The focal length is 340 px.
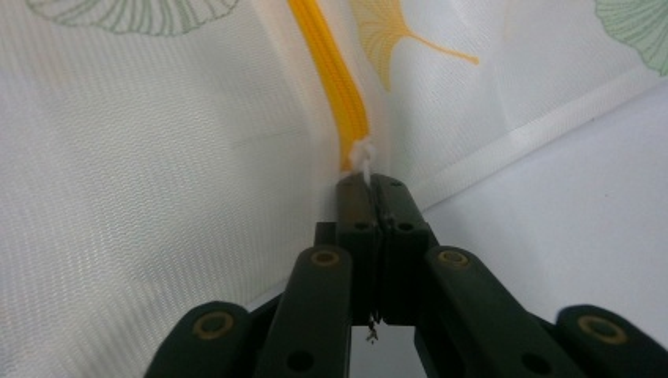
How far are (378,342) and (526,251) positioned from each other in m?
0.077

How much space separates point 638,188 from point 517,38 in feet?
0.298

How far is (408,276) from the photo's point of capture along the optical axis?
78 mm

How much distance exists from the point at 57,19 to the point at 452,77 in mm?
143

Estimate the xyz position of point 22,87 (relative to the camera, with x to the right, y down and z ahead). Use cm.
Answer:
(-10.0, -3.3, 11.0)

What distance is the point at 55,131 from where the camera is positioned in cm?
11.2

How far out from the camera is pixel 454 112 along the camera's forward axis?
0.455ft

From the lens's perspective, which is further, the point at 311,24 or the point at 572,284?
the point at 572,284

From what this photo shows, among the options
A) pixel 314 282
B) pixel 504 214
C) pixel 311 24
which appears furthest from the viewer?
pixel 504 214

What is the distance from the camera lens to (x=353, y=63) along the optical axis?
0.111 meters

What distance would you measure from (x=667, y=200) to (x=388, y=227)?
165 millimetres

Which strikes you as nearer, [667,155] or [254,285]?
[254,285]

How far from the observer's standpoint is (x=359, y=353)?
0.116 meters

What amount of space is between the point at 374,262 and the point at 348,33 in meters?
0.075

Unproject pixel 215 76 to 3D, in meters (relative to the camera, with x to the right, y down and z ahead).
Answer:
(-0.040, -0.039, 0.116)

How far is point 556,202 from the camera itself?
0.485 feet

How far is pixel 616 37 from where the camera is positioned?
147mm

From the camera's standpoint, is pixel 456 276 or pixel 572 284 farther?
pixel 572 284

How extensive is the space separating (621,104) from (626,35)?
2.9 centimetres

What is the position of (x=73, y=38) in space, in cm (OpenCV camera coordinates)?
(-8.6, -5.0, 11.3)

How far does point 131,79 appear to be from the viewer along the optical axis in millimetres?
117

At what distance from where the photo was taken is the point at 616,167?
0.154m

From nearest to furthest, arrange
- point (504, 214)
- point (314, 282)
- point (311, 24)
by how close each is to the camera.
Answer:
point (314, 282), point (311, 24), point (504, 214)
